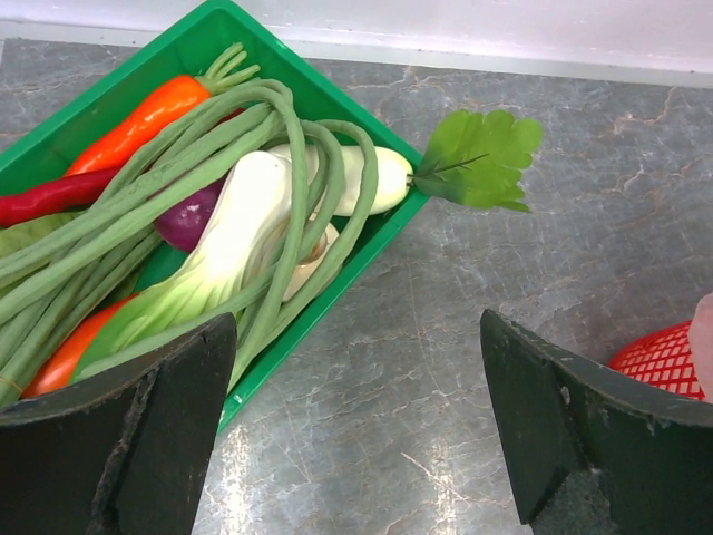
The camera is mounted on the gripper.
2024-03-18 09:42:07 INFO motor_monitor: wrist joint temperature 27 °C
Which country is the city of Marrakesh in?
Marrakesh is in Morocco.
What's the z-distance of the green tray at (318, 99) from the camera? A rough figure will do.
36 centimetres
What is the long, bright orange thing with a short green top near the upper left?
It looks like a carrot, possibly an artificial one.
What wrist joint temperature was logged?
27 °C
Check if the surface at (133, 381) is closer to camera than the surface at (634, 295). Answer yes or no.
Yes
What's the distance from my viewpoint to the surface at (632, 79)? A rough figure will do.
49 centimetres
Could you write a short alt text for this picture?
A gripper hovers over a gray marbled surface beside a green container filled with colorful vegetables.
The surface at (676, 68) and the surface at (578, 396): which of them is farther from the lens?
The surface at (676, 68)
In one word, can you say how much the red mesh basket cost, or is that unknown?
Unknown
